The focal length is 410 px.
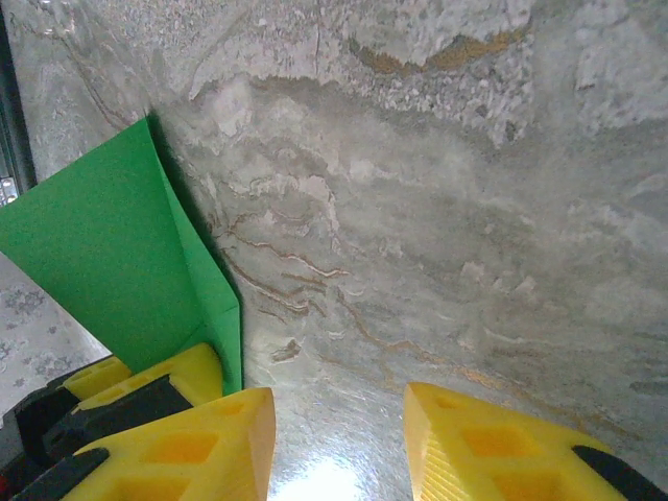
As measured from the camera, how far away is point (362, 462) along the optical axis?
0.489 feet

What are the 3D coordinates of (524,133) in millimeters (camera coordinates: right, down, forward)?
(34, -21, 73)

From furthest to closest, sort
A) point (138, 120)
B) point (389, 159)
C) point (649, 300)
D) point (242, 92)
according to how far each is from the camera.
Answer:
point (138, 120)
point (242, 92)
point (389, 159)
point (649, 300)

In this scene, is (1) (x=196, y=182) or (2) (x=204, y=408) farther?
(1) (x=196, y=182)

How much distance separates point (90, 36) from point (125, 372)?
6.65 inches

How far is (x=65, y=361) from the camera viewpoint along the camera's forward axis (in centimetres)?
66.6

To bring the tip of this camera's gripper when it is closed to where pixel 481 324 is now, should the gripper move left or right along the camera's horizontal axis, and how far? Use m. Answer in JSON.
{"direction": "right", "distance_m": 0.032}

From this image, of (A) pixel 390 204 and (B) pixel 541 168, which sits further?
(A) pixel 390 204

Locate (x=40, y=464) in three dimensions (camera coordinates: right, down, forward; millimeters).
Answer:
(-111, 81, 152)

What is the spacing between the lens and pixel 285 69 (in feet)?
0.362

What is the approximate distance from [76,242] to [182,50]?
0.091 m

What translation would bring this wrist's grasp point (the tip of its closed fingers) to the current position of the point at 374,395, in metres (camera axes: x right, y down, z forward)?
(0.011, 0.011, 0.037)

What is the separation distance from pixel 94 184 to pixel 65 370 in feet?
2.114

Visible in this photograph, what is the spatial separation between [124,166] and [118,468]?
0.474 feet

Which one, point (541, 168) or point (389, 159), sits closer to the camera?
point (541, 168)

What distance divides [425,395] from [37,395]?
206 millimetres

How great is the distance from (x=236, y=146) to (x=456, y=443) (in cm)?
11.3

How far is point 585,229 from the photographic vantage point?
7.1 centimetres

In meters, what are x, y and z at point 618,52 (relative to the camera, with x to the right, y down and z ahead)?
(0.042, -0.030, 0.060)

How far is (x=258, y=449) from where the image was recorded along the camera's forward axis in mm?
78

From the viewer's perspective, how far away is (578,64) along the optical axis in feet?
0.210

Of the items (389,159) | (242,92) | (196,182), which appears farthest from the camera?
(196,182)

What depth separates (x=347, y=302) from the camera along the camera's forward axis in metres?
0.125

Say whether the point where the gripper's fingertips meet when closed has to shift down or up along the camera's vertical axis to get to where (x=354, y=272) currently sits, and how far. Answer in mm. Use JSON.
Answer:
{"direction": "up", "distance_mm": 29}

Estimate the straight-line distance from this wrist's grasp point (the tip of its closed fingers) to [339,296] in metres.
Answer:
0.039

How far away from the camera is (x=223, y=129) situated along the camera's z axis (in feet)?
0.462

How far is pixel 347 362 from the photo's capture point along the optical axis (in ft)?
0.443
